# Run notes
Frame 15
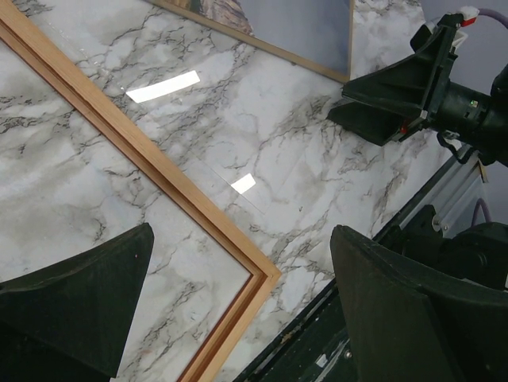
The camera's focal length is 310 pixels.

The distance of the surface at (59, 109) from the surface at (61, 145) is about 0.03 m.
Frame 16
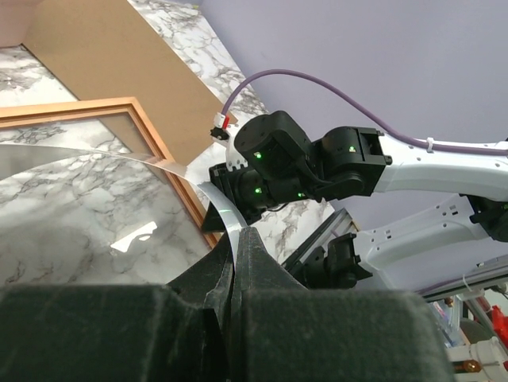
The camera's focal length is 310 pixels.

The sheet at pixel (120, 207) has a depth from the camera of 0.47 m.
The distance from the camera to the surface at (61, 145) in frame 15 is 0.25 m.
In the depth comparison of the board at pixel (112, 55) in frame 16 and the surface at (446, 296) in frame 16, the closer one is the board at pixel (112, 55) in frame 16.
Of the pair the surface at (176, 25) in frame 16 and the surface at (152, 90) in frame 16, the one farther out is the surface at (176, 25) in frame 16.
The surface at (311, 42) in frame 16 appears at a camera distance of 0.79 m.
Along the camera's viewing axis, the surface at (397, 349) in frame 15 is 0.08 m out.
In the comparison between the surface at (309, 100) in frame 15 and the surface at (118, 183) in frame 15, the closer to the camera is the surface at (118, 183) in frame 15.
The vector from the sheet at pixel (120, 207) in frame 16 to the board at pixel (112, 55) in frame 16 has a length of 0.32 m.
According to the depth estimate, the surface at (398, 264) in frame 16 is 0.86 m from the camera.
